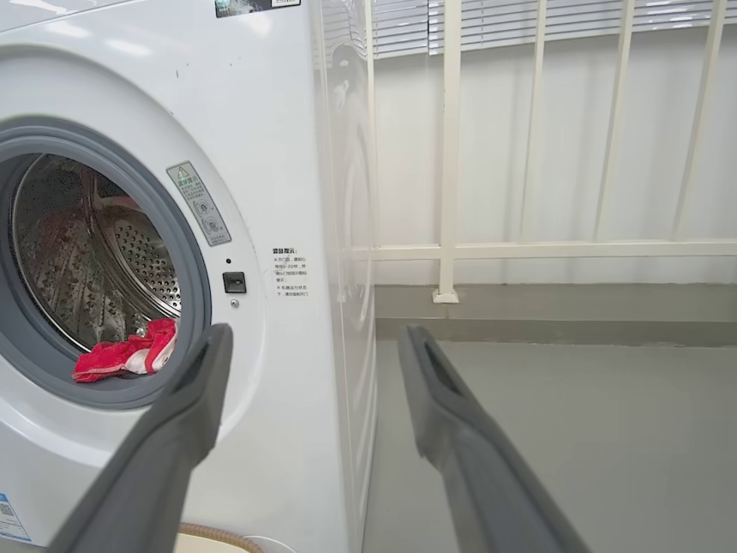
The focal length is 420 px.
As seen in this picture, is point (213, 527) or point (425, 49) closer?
point (213, 527)

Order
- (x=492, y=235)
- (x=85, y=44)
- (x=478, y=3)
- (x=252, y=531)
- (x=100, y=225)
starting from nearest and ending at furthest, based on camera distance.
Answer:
(x=85, y=44) < (x=252, y=531) < (x=100, y=225) < (x=478, y=3) < (x=492, y=235)

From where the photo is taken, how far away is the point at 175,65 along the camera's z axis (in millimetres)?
308

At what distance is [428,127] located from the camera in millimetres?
1124

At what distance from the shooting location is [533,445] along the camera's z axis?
0.803m

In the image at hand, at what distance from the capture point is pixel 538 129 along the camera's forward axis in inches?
44.84

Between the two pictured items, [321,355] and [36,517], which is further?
[36,517]

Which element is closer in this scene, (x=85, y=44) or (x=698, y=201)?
(x=85, y=44)

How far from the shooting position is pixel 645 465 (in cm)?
75.7

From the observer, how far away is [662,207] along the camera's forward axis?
3.922ft

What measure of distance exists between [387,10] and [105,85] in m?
0.904

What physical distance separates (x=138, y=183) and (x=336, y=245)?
19.4 centimetres

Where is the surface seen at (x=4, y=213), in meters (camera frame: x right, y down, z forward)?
(-0.440, -0.076, 0.441)

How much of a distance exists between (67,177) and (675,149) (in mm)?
1361

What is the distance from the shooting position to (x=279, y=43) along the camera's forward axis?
0.982 feet

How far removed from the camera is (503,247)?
3.781 feet

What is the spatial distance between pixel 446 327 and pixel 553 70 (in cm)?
68.8

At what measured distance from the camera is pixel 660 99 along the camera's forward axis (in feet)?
3.624

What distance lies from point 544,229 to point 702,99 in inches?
17.49

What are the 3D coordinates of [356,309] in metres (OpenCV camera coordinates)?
(-0.016, 0.041, 0.541)

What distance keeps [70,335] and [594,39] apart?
1271mm

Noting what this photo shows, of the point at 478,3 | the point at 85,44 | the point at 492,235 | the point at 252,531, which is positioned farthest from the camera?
the point at 492,235

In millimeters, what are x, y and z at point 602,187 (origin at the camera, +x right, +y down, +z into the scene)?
(587, -228, 1155)
